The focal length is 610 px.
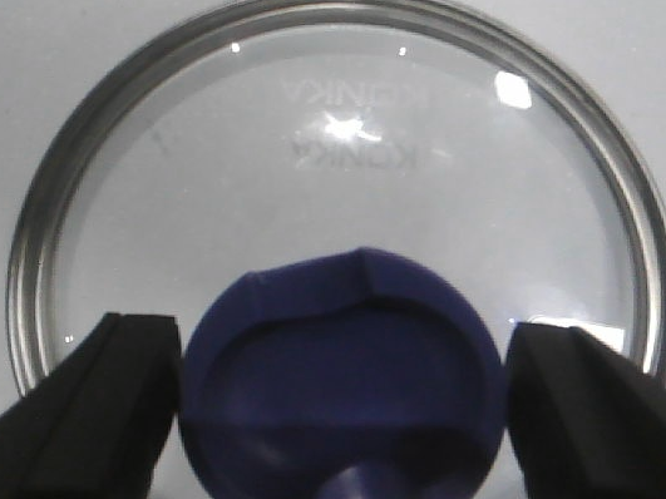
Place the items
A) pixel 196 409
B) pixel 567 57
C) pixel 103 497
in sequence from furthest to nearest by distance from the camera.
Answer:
pixel 567 57, pixel 196 409, pixel 103 497

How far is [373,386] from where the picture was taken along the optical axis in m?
0.115

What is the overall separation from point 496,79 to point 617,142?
0.112 ft

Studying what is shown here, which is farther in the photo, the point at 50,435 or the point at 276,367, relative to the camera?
the point at 276,367

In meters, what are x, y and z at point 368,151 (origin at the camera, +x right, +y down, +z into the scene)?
(0.009, -0.026, 0.163)

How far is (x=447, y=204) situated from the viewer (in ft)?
0.540

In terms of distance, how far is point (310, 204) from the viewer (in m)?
0.166

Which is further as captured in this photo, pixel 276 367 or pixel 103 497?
pixel 276 367

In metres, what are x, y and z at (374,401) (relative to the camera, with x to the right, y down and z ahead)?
(0.008, 0.028, 0.116)

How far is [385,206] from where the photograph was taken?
0.543ft

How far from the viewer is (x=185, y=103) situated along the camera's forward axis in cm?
16.3

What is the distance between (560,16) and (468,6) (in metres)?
0.024

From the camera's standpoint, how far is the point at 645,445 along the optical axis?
3.08 inches

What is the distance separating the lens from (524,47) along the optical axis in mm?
155

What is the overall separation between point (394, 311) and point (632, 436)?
0.145 feet

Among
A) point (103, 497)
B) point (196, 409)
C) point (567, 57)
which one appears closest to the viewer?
point (103, 497)

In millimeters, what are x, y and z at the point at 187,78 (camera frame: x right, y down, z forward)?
(-38, -45, 162)

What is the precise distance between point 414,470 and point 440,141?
84mm

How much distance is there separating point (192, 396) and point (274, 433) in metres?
0.017

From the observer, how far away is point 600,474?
74mm

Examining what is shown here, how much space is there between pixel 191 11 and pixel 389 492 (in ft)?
0.407

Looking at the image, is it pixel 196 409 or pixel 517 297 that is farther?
pixel 517 297

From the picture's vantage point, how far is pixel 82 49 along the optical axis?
162 mm
